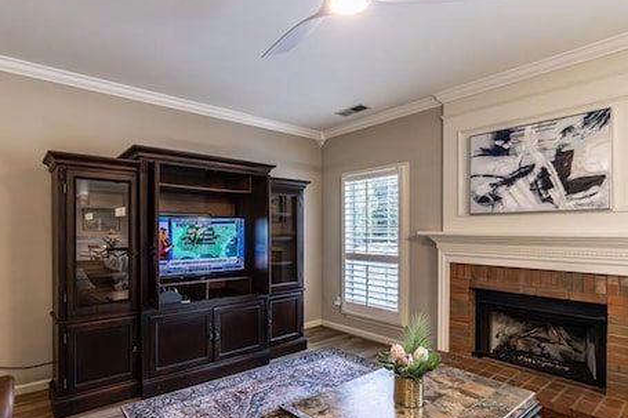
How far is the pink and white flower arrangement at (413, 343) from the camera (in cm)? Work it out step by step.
Edge pixels: (426, 319), (383, 366)
Actual span: about 30.6 cm
Span in pixels = sqrt((426 - 383)^2 + (366 - 319)^2) = 64 px
Focal length: about 360 px
Depth = focal length * actual span / span in pixels = 360 * 30.6 / 64 = 172.1 cm
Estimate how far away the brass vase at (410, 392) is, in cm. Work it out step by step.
Edge pixels: (408, 377), (408, 408)
Actual span: about 14.8 cm
Span in pixels = 408 - 377 = 31 px
Depth = focal length * actual span / span in pixels = 360 * 14.8 / 31 = 171.9 cm
